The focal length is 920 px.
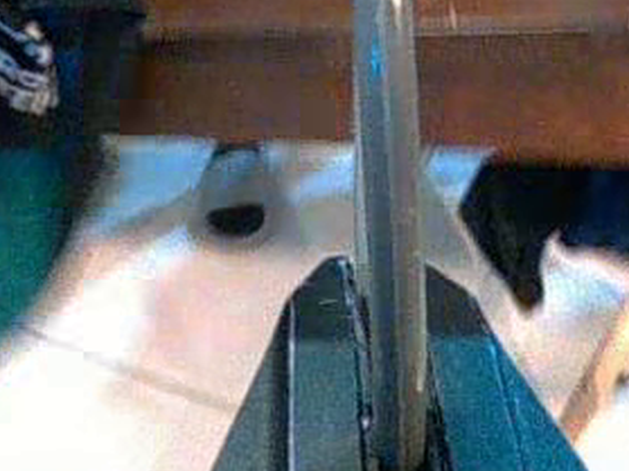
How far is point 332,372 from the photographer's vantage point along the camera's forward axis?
8.1 cm

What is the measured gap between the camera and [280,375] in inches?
3.27

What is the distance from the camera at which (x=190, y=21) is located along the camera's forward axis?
374 millimetres

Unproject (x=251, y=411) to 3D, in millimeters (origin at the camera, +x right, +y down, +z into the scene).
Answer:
(-6, 15, 82)

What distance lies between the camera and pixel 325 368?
3.23 inches

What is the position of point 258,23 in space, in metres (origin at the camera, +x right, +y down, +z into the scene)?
(-0.023, -0.086, 0.363)

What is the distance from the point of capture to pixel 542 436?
0.259 ft

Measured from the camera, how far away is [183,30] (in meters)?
0.373

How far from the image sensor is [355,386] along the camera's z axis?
80 millimetres

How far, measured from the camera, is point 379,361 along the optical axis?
0.078 metres

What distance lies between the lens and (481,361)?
3.33 inches
